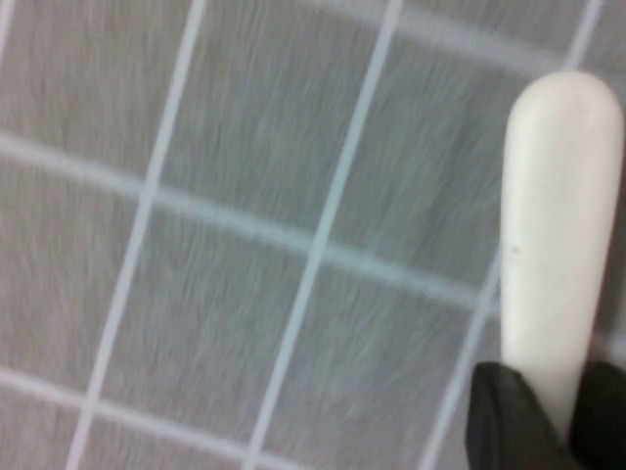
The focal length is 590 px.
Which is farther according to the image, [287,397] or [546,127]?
[287,397]

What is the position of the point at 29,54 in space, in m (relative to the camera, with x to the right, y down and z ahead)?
(-0.062, -0.043, 0.132)

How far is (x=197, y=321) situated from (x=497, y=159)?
0.256ft

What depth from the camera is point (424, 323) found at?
0.14m

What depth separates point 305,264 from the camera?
0.14 meters

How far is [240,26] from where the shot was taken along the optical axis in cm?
13.1

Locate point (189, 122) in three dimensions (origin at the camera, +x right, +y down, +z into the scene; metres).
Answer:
(-0.027, -0.028, 0.134)

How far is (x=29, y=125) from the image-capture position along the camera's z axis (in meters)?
0.14

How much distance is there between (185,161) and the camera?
13.5cm

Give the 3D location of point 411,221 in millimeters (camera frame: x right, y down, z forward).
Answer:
(23, -6, 135)

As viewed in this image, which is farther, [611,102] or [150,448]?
[150,448]

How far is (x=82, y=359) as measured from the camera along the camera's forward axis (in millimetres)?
141

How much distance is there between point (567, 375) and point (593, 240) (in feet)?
0.09

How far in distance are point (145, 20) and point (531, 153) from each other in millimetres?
87

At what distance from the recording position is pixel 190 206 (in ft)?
0.45

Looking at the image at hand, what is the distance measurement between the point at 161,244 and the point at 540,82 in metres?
0.09

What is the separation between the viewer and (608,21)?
0.13 metres

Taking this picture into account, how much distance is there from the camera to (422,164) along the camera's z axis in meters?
0.13

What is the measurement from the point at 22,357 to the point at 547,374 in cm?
11.8
